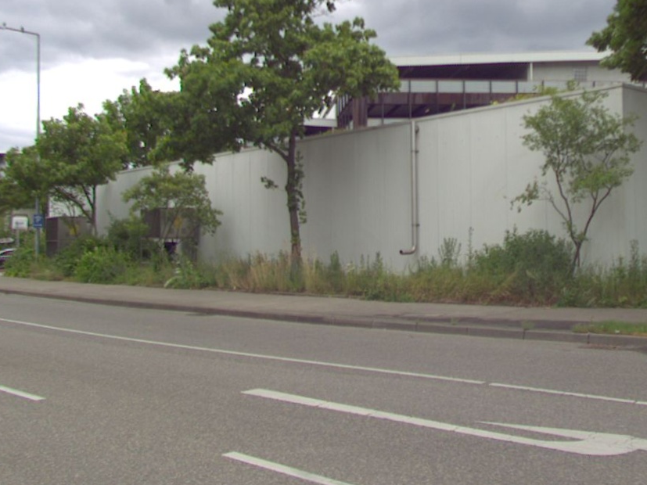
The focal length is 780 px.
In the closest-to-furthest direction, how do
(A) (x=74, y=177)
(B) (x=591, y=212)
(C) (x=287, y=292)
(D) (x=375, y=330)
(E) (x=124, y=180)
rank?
(D) (x=375, y=330)
(B) (x=591, y=212)
(C) (x=287, y=292)
(A) (x=74, y=177)
(E) (x=124, y=180)

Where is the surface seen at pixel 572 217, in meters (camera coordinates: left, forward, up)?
(-5.54, 17.00, 0.53)

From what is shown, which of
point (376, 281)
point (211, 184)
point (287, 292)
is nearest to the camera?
point (376, 281)

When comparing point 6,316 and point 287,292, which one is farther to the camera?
point 287,292

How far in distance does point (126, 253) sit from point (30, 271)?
8027 millimetres

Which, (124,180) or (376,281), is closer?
(376,281)

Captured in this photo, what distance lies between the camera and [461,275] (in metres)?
16.6

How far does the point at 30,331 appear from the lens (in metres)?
14.8

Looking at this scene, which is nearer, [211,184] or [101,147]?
[211,184]

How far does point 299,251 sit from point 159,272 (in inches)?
320

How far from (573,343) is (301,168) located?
42.3 ft

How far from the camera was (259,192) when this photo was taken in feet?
88.9

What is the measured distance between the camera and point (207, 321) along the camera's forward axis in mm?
16192

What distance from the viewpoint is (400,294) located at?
17393 mm

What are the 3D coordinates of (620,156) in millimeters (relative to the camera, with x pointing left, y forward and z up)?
(-6265, 16051, 1748)

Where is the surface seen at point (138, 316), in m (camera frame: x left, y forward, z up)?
(4.08, 17.82, -1.59)

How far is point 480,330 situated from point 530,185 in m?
6.53

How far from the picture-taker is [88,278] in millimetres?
29631

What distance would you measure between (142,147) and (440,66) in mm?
29707

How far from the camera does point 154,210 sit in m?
27.2

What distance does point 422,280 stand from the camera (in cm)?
1711

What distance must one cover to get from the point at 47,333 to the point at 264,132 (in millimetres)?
8416

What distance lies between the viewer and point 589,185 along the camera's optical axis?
1453 centimetres
